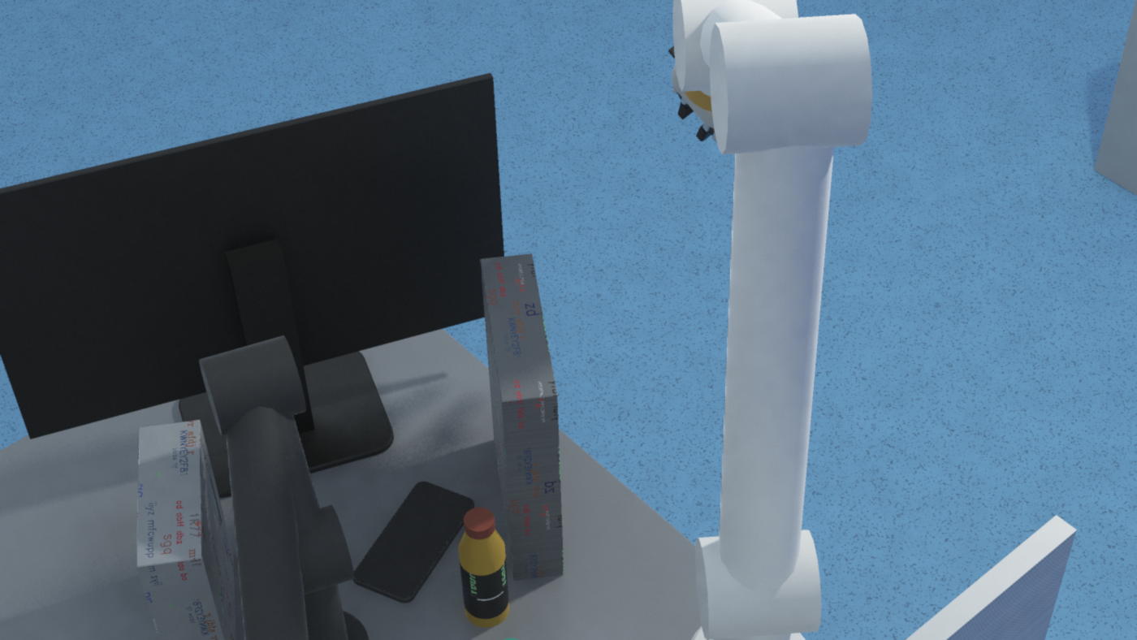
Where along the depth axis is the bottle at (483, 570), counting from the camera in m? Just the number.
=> 1.77
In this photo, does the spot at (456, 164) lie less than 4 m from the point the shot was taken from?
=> Yes
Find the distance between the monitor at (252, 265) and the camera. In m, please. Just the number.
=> 1.83
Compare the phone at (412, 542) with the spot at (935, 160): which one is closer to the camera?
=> phone at (412, 542)
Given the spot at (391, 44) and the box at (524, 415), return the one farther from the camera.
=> spot at (391, 44)
